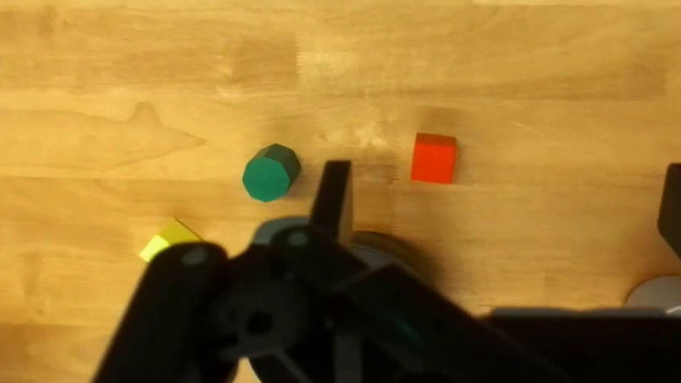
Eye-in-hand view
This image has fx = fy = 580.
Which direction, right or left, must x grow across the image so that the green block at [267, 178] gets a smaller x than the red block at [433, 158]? Right
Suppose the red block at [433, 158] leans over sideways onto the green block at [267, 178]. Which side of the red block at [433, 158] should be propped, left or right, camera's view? Left
